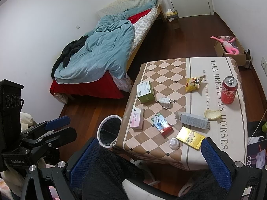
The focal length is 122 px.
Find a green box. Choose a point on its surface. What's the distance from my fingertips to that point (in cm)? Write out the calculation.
Where the fingertips would meet: pixel (151, 137), depth ≈ 12.9 cm
Green box: pixel (145, 93), depth ≈ 55.7 cm
Ahead = object depth - fingertip depth = 55.7 - 12.9 = 42.8 cm
Right of the fingertips ≈ -2.4 cm
Down from the fingertips ≈ -8.1 cm
Distance = √(ahead² + right² + down²) = √(42.8² + (-2.4)² + (-8.1)²) = 43.6 cm
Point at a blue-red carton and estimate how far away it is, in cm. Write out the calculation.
Location: (162, 124)
Edges: (155, 115), (168, 133)
Size in pixels = √((168 - 155)² + (133 - 115)²) = 22 px
Actual size ≈ 9.1 cm
Distance from the camera = focal length × actual size / size in pixels = 122 × 9.1 / 22 = 50.5 cm
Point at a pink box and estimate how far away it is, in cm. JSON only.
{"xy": [137, 120], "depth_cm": 52.5}
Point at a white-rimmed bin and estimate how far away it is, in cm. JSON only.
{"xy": [109, 128], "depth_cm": 92.6}
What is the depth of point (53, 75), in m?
1.468
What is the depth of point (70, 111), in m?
1.669
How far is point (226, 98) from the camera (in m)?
0.406
